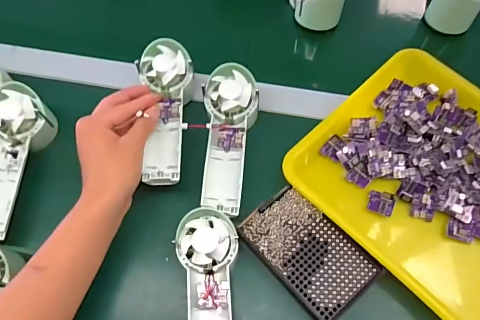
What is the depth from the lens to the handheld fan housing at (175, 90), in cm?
43.6
